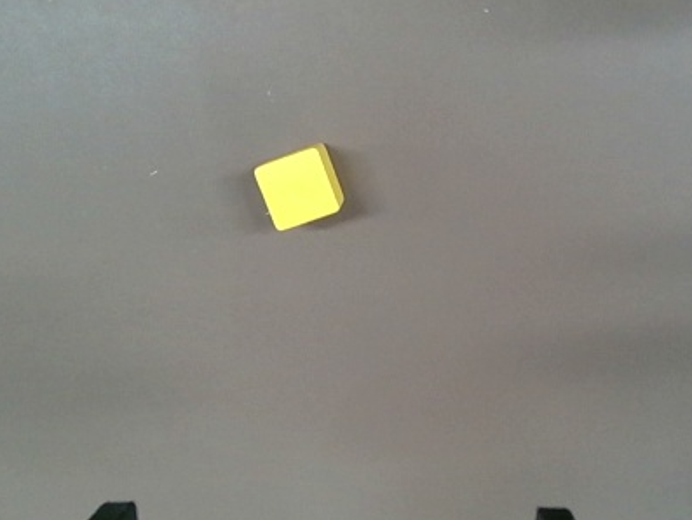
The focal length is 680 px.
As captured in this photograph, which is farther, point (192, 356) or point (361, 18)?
point (192, 356)

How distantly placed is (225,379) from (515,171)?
0.299 metres

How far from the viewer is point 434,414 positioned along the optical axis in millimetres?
579

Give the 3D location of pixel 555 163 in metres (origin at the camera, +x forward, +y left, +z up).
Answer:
(0.519, -0.163, 0.075)

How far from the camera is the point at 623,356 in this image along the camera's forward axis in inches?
21.69

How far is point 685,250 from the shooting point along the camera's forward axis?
52.5cm

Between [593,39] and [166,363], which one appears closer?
[593,39]

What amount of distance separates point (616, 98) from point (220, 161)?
0.309 m

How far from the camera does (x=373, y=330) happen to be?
564mm

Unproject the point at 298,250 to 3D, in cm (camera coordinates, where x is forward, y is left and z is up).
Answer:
(55.4, 3.7, 0.7)

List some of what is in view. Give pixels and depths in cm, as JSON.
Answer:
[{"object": "block", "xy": [298, 187], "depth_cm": 49.4}]

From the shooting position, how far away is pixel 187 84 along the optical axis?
52.9 cm

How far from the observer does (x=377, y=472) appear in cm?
59.7

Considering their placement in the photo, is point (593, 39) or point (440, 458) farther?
point (440, 458)

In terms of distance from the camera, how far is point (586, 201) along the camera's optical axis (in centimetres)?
52.3

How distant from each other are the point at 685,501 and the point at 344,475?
308 mm

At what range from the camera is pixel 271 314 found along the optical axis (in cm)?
56.9

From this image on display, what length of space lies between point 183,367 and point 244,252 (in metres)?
0.118
